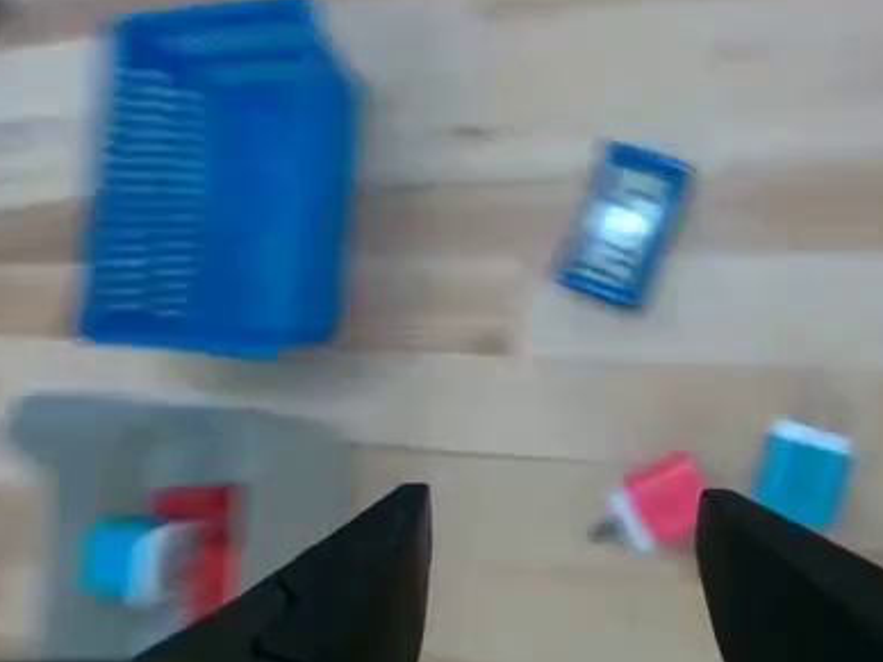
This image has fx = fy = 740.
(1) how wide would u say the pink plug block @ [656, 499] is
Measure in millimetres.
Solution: Approx. 35 millimetres
